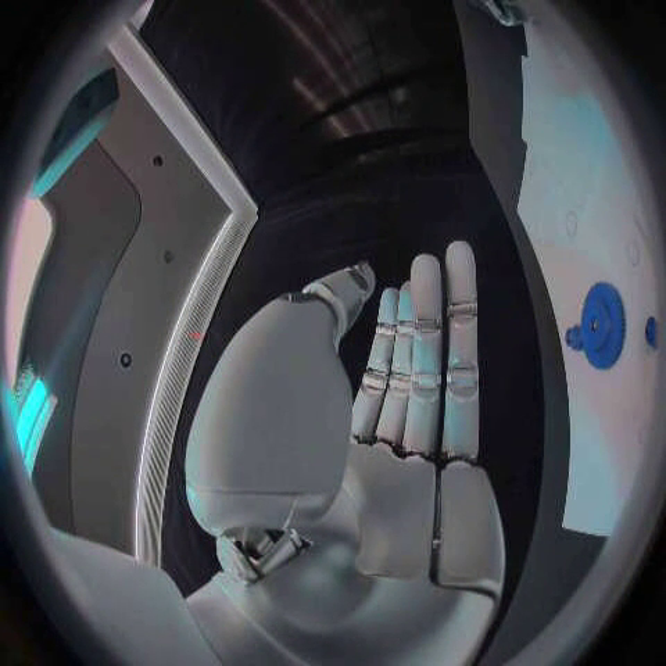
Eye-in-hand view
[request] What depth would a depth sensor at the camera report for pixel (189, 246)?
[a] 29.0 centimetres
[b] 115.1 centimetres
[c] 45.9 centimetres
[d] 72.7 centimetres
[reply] [b] 115.1 centimetres
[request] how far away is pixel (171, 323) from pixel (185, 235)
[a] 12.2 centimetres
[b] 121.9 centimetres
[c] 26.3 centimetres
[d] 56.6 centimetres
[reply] [d] 56.6 centimetres
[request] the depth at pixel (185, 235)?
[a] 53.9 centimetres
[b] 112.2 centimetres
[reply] [b] 112.2 centimetres
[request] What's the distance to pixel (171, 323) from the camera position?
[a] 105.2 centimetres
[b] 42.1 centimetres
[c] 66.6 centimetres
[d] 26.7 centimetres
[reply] [a] 105.2 centimetres
